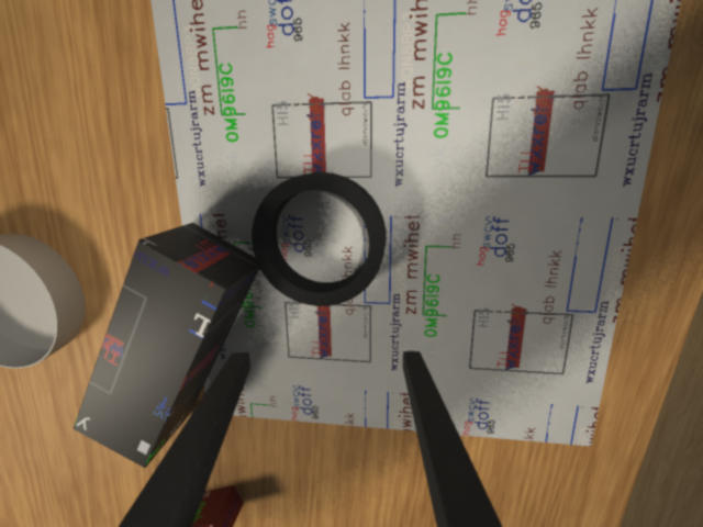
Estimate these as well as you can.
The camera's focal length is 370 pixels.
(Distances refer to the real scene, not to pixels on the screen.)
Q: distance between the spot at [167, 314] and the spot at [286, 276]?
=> About 8.5cm
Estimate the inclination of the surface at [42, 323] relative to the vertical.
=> About 90°
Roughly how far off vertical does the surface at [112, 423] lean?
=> About 90°
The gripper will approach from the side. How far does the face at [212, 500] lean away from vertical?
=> About 0°
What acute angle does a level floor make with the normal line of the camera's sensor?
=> About 72°
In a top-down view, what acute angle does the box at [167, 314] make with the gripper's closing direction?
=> About 62°
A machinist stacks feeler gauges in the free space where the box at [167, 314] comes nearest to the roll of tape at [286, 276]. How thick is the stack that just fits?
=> About 0.6cm
